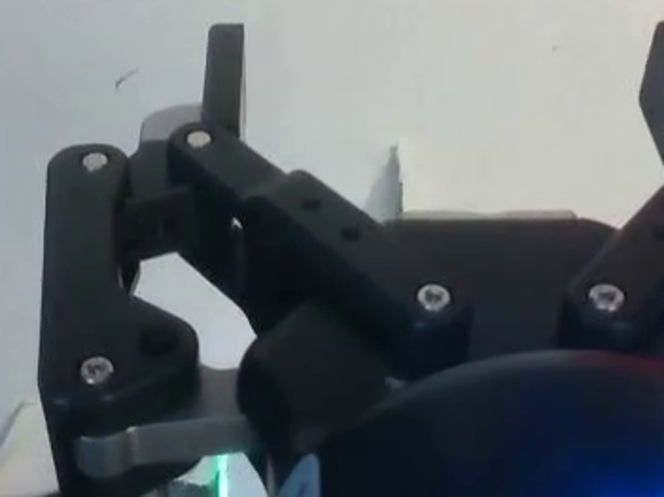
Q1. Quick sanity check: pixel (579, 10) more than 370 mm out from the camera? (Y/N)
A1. Y.

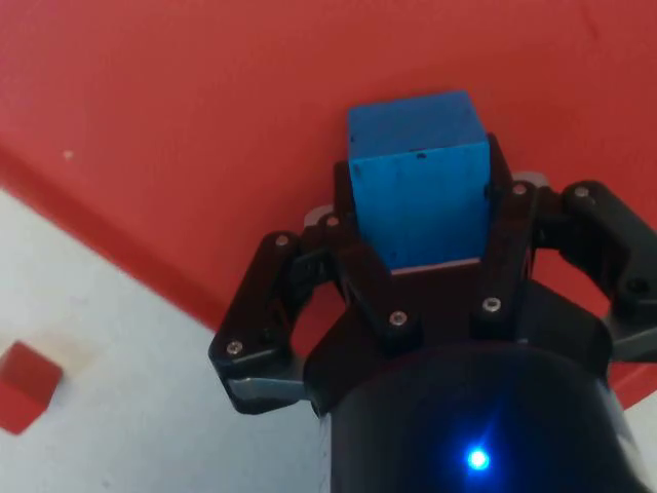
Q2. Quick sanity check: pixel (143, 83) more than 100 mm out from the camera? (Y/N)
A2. Y.

